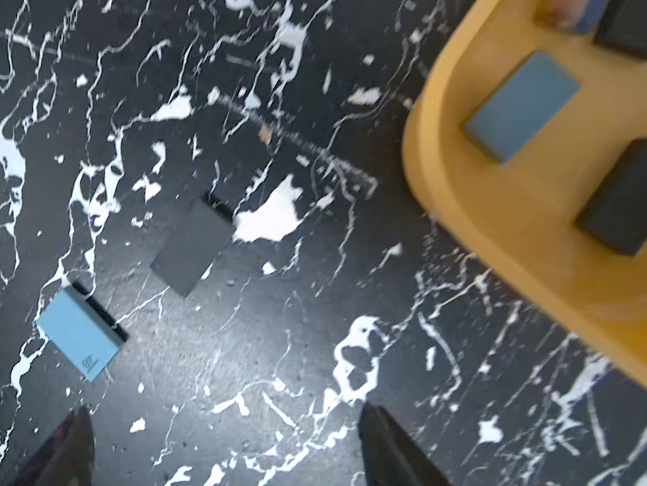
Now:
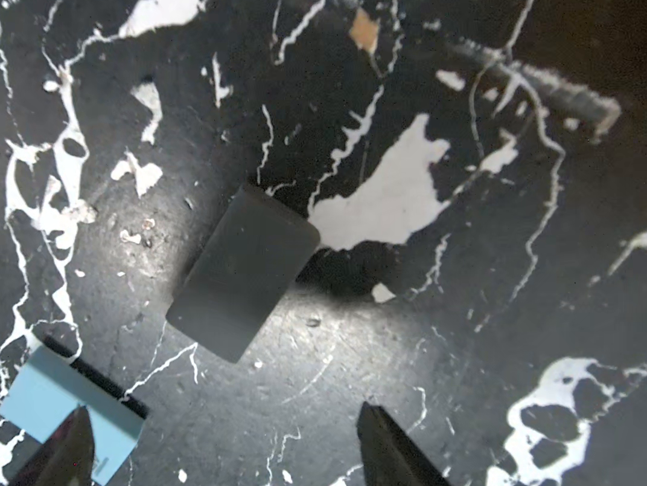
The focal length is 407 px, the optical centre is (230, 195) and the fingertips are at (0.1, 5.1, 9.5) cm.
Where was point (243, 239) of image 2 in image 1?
[196, 225]
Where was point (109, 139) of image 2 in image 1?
[135, 168]
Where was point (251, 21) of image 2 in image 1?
[213, 121]
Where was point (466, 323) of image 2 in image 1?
[311, 290]
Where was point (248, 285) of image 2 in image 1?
[196, 251]
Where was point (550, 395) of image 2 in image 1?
[356, 339]
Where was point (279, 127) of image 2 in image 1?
[221, 173]
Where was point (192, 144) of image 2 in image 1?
[178, 176]
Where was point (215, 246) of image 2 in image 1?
[181, 231]
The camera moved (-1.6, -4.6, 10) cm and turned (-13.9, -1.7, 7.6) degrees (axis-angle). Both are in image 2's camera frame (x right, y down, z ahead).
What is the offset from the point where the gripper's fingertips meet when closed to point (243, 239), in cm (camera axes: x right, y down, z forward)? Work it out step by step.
Same point in image 1: (196, 225)
Lens distortion: small
With the camera's turn undone = (196, 225) rotated by (13.9, 1.7, -7.6) degrees = (206, 129)
Disparity in y = 129 - 239 = -110 px
Pixels from centre = 129 - 195 = -66 px
Depth = (focal length * move down - pixels from centre * move ahead) / disparity = (407 * (-4.6) - (-66) * 10) / (-110) = (-1872.2 - (-660)) / (-110) = -1212.2 / (-110) = 11.0 cm
Right of the camera = (x - centre x) * depth / focal length = (243 - 230) * 11.0 / 407 = 0.4 cm
Down from the camera = (y - centre y) * depth / focal length = (239 - 195) * 11.0 / 407 = 1.2 cm
From the fingertips = (right, down, depth) - fingertips = (0.4, 1.2, 11.0) - (0.1, 5.1, 9.5) = (0.3, -3.9, 1.5) cm
Is that point where the fingertips would close? no
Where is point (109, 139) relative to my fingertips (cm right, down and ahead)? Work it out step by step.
Same point in image 1: (135, 168)
Lens distortion: small
With the camera's turn undone = (135, 168) rotated by (13.9, 1.7, -7.6) degrees = (134, 79)
Disparity in y = 79 - 139 = -60 px
Pixels from centre = 79 - 195 = -116 px
Depth = (focal length * move down - pixels from centre * move ahead) / disparity = (407 * (-4.6) - (-116) * 10) / (-60) = (-1872.2 - (-1160)) / (-60) = -712.2 / (-60) = 11.9 cm
Right of the camera = (x - centre x) * depth / focal length = (109 - 230) * 11.9 / 407 = -3.5 cm
Down from the camera = (y - centre y) * depth / focal length = (139 - 195) * 11.9 / 407 = -1.6 cm
From the fingertips = (right, down, depth) - fingertips = (-3.5, -1.6, 11.9) - (0.1, 5.1, 9.5) = (-3.6, -6.7, 2.4) cm
Is that point where the fingertips would close? no
